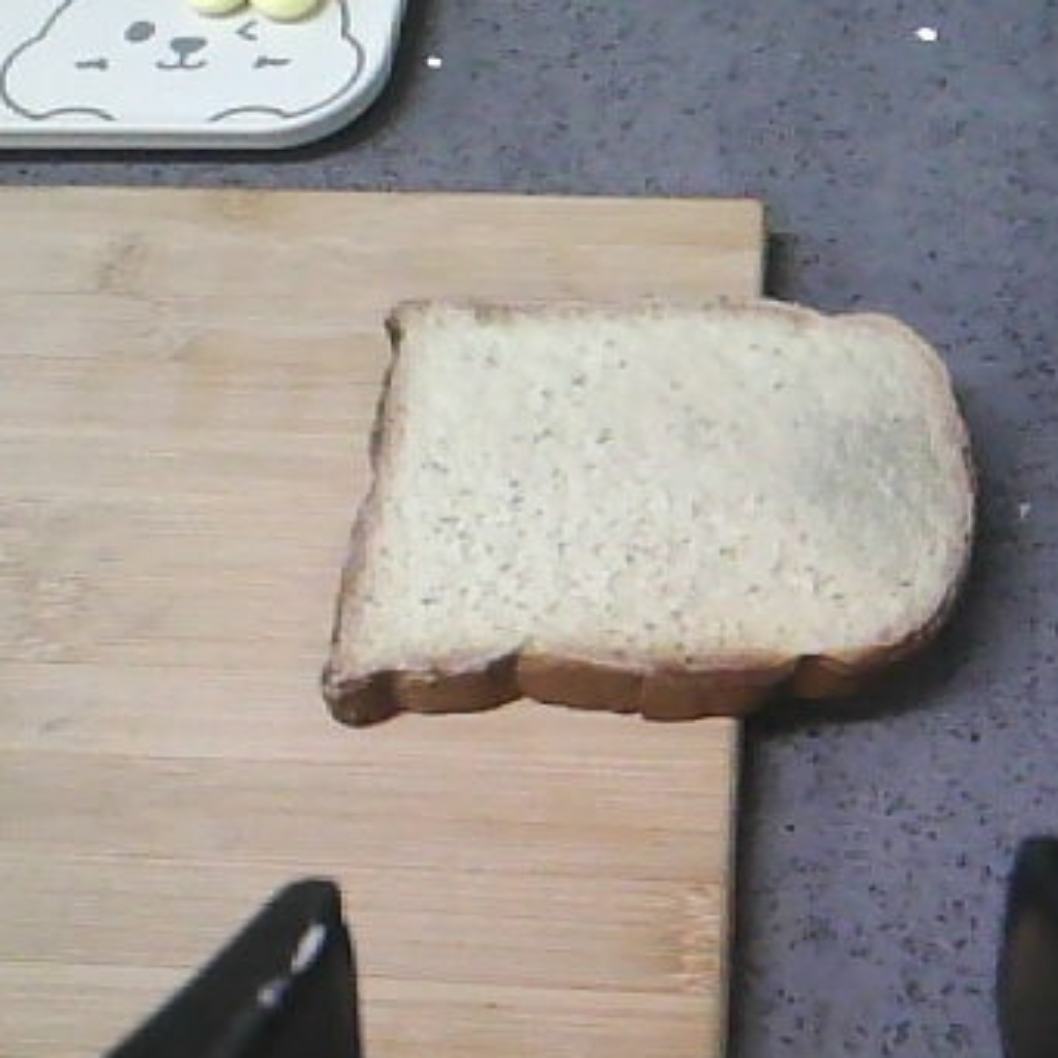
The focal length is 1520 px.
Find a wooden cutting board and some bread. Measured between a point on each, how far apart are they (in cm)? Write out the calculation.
Wooden cutting board: pixel (26, 445), depth ≈ 38.0 cm
Bread: pixel (646, 507), depth ≈ 33.9 cm
Difference in the image plane ≈ 15.5 cm
Depth difference = 38.0 - 33.9 = 4.1 cm
Total distance = sqrt(difference in the image plane^2 + depth difference^2) = sqrt(15.5^2 + 4.1^2) = 16.0 cm
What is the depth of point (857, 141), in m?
0.449
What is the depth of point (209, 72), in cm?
47.8
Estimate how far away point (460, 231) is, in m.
0.414
